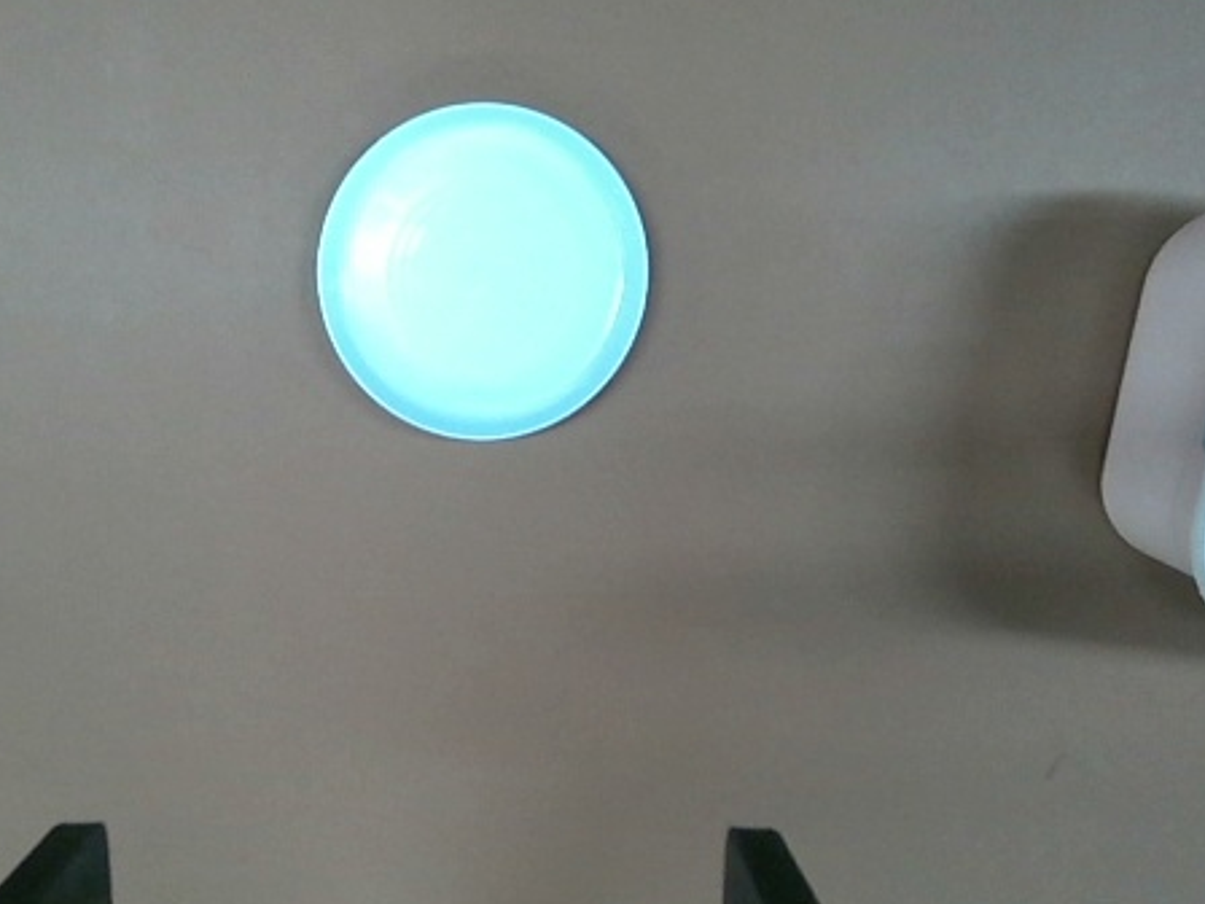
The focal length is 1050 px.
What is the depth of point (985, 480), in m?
0.608
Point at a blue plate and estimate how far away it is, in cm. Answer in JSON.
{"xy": [482, 251], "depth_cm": 58.9}
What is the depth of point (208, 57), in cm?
58.5
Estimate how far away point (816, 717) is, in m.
0.636
